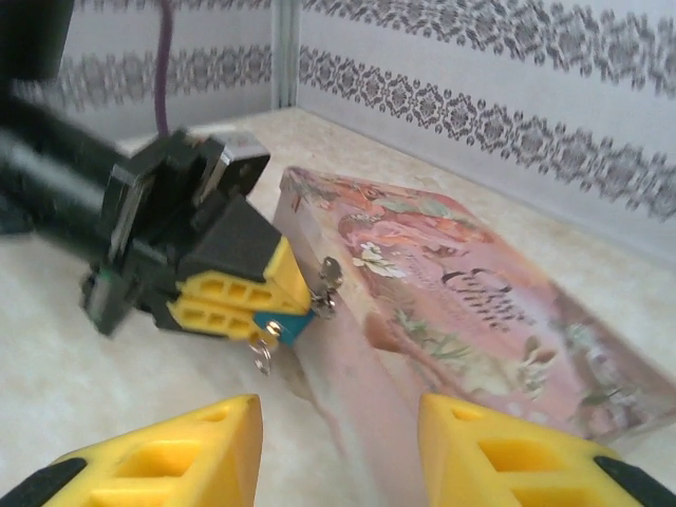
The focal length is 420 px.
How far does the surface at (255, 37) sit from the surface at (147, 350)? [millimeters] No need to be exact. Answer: approx 675 millimetres
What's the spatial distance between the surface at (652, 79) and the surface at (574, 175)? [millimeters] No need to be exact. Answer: Close to 136 millimetres.
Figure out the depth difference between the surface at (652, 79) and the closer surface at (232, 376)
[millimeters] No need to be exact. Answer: Approximately 161 millimetres.
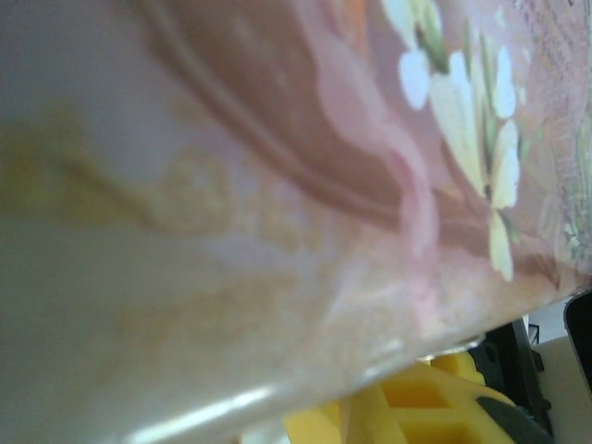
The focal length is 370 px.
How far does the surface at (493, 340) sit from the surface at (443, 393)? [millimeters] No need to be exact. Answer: approx 86 millimetres
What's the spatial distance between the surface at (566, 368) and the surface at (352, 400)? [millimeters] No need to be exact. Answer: Close to 116 millimetres.
